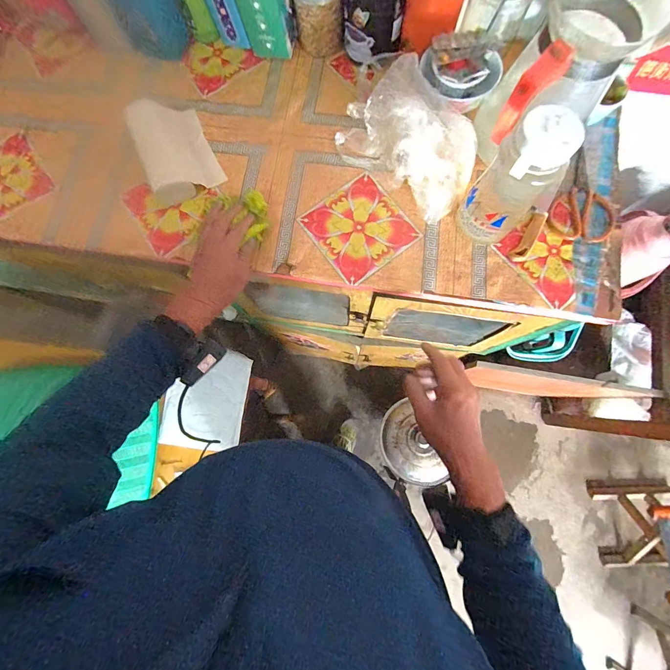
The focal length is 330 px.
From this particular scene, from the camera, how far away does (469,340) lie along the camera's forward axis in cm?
81.4

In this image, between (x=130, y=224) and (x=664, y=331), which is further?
(x=664, y=331)

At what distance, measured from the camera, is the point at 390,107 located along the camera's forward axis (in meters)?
0.487

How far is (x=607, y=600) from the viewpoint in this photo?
1230 mm

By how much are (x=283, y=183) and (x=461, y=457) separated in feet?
1.653

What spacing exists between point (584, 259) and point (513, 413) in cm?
104.3

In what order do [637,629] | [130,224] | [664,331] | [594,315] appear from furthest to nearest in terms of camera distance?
[637,629] > [664,331] > [130,224] > [594,315]

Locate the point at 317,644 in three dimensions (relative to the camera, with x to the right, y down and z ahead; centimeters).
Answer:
(-2.2, 37.5, 40.4)

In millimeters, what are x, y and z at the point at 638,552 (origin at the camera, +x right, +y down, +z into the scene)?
(1060, 758, 1163)

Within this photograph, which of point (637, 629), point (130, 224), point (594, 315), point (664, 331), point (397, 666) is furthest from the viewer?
point (637, 629)

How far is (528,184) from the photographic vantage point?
413 mm

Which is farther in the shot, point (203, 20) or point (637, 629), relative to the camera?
point (637, 629)

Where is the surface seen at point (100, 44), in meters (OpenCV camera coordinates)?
(-0.434, -0.539, 0.618)

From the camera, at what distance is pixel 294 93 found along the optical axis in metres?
0.608

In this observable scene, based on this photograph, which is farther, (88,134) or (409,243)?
(88,134)

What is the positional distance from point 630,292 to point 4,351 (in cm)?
191.9

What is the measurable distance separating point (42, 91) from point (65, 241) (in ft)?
1.042

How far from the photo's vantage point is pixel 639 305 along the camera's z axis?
114.4cm

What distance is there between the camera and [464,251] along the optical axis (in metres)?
0.536

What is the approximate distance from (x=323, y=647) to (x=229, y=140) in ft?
2.520

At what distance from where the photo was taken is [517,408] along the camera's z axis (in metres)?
1.395

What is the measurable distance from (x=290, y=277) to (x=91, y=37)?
23.49 inches

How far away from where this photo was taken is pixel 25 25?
2.072ft
